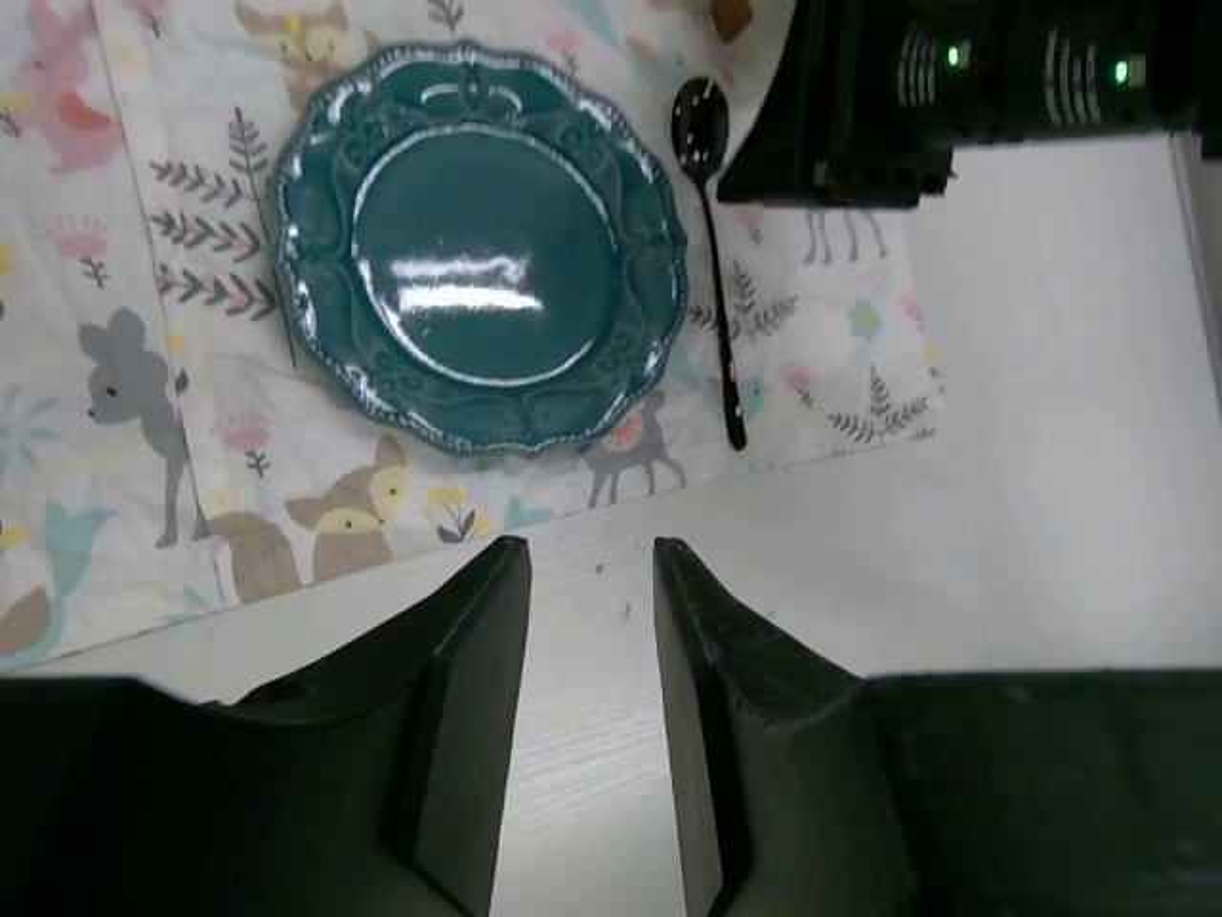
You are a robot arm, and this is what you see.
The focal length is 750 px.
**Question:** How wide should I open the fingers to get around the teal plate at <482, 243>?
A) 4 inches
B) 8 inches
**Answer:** B) 8 inches

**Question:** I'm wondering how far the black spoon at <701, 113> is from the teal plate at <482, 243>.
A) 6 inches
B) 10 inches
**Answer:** A) 6 inches

